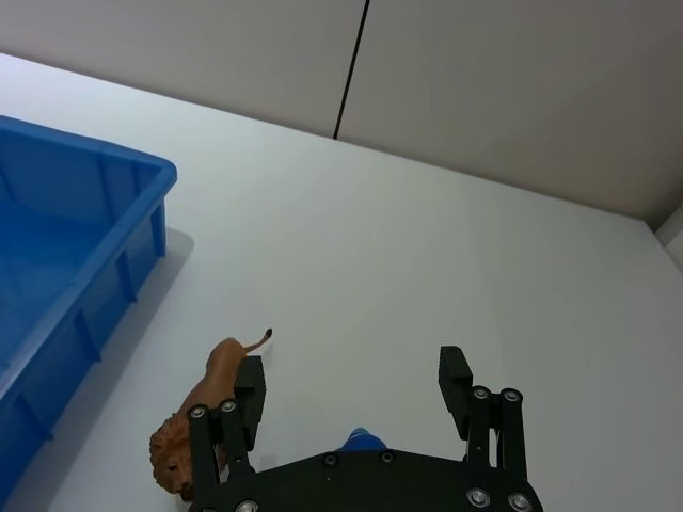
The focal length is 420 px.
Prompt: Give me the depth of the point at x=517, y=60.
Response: 434 millimeters.

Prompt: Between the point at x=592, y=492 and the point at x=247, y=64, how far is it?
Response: 496 millimeters.

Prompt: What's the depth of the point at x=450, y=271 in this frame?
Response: 388 millimeters.

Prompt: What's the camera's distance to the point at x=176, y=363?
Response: 263 millimeters.

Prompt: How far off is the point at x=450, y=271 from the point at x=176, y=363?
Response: 246 millimeters.

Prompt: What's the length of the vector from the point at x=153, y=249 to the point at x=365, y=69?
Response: 303 millimeters.

